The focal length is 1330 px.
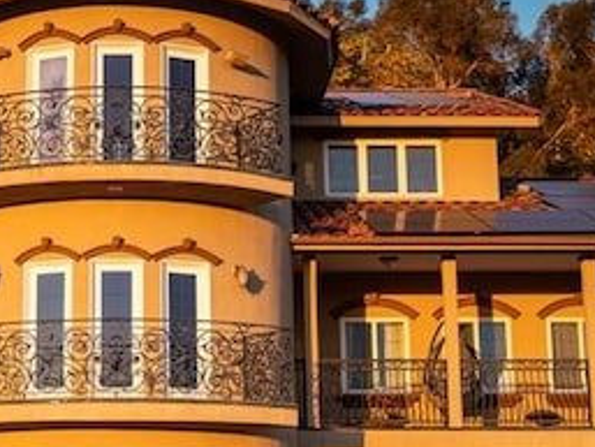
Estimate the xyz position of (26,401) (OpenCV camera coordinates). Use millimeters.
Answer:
(-3821, 2522, 18553)

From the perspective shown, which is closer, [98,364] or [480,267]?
[98,364]

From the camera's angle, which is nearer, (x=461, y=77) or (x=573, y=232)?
(x=573, y=232)

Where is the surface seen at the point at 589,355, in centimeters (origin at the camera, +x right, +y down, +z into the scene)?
(466, 214, 2224)

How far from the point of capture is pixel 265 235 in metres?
21.1

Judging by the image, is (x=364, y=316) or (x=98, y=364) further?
(x=364, y=316)

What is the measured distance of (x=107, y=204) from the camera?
20.0 meters

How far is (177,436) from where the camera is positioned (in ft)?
63.5

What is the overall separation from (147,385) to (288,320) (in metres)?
3.27

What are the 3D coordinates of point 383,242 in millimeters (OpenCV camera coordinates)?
(1364, 305, 21926)

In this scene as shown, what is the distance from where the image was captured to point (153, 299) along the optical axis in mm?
19673

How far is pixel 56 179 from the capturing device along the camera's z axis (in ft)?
63.3

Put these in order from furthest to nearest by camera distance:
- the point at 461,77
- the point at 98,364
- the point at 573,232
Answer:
the point at 461,77
the point at 573,232
the point at 98,364

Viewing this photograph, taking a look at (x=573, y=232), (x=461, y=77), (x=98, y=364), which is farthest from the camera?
(x=461, y=77)

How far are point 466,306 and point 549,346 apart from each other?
162 cm

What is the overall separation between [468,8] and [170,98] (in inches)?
1448

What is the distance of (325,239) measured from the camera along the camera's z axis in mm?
21822

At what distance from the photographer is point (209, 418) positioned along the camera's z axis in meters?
18.7

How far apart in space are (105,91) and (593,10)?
130ft

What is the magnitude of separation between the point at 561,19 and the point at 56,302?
40.3m

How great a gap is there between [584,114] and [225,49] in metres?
33.5

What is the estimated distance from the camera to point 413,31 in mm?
55723

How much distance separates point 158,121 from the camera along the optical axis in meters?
20.1
